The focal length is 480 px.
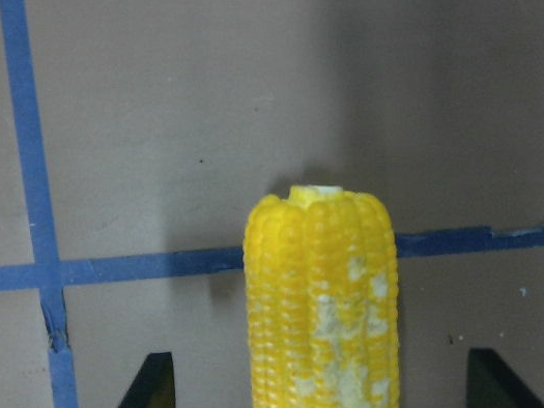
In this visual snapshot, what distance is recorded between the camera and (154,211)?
18.8 centimetres

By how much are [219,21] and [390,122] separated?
7.5cm

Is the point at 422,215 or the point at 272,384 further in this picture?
the point at 422,215

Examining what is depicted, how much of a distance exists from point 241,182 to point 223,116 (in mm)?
26

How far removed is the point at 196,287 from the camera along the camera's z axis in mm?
192

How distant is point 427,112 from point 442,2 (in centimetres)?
4.1

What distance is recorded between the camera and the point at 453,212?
0.609ft

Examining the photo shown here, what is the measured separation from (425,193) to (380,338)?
0.06m

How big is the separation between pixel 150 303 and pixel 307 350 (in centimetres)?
7.6

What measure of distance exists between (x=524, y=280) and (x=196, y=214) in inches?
5.17

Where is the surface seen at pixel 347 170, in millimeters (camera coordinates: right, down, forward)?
(29, -13, 184)

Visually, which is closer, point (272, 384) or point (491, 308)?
point (272, 384)

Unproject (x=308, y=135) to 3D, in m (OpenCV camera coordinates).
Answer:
(0.014, -0.026, 0.183)

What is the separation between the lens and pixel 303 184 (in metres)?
0.18

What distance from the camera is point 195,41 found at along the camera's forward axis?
7.08 inches

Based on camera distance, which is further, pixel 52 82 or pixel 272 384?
pixel 52 82

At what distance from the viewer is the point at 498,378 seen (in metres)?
0.12

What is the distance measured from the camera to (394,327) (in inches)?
6.06

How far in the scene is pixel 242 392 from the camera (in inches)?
7.73

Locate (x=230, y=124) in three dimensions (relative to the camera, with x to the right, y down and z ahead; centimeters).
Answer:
(-1.6, -3.0, 18.3)

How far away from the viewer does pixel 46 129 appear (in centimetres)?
18.5
